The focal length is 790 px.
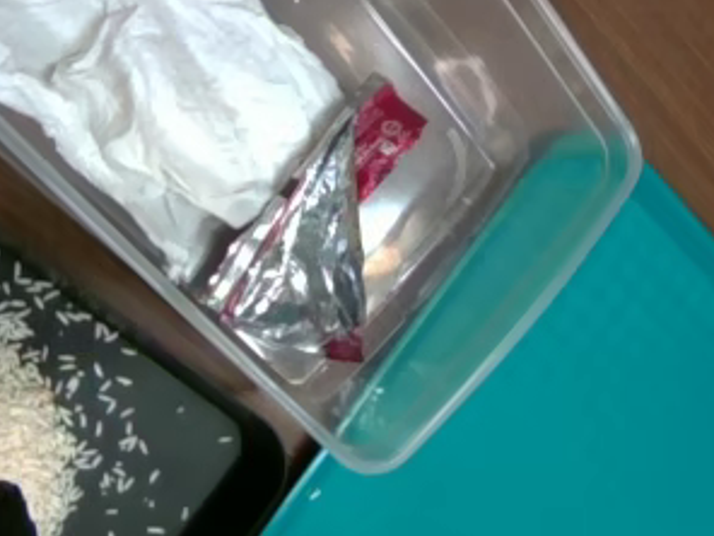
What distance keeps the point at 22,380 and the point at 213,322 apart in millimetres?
83

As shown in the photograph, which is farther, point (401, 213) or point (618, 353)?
point (618, 353)

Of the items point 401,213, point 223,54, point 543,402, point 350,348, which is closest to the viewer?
point 223,54

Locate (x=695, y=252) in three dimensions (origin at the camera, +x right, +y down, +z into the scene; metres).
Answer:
(0.209, -0.010, 0.469)

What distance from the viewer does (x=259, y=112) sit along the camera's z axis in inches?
13.23

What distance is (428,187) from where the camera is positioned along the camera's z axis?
0.402 metres

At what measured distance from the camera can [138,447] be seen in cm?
35.8

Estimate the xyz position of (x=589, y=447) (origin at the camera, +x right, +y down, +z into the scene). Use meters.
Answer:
(0.137, 0.105, 0.453)

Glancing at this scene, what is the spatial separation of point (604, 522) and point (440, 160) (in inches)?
9.38

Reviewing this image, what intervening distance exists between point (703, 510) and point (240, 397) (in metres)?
0.314

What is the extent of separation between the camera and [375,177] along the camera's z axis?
13.41 inches

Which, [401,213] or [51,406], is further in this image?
[401,213]

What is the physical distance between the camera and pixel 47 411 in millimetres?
341

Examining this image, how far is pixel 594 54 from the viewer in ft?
1.454

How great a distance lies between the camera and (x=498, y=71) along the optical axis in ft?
1.257

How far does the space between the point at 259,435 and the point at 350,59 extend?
187 mm

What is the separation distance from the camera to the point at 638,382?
1.519 feet

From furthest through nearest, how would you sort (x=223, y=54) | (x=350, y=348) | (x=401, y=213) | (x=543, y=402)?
(x=543, y=402) > (x=401, y=213) > (x=350, y=348) > (x=223, y=54)

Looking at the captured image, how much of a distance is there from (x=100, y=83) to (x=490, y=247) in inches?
7.87

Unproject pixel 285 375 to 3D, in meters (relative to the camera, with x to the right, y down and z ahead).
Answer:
(-0.033, 0.050, 0.374)

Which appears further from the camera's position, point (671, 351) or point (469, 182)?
point (671, 351)

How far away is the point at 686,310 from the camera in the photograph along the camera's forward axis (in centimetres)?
47.4

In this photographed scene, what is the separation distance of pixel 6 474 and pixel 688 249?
0.386 metres
